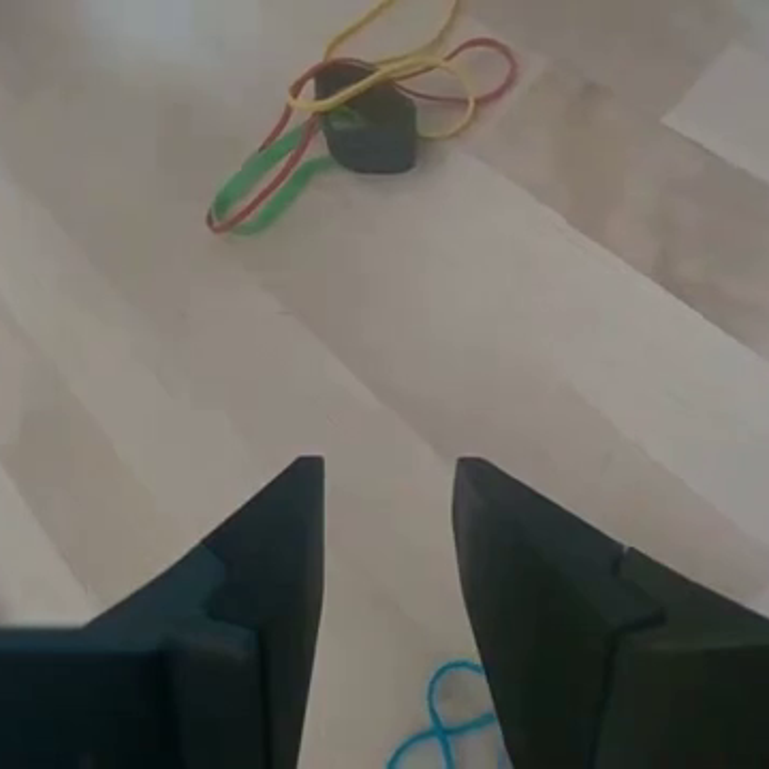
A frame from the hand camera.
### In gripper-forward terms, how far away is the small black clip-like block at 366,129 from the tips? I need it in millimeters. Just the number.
185

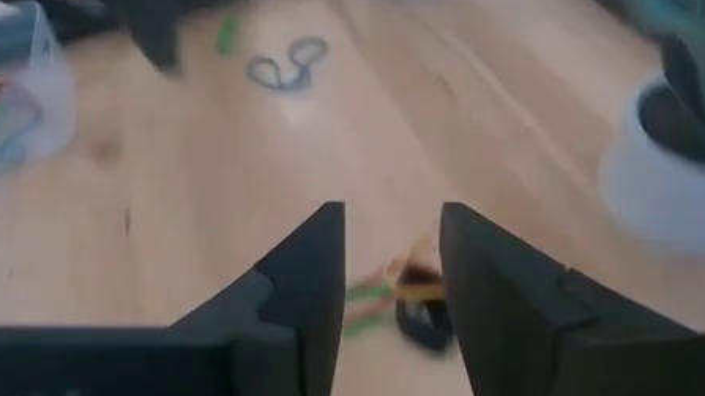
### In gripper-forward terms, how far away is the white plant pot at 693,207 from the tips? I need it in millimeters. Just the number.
172

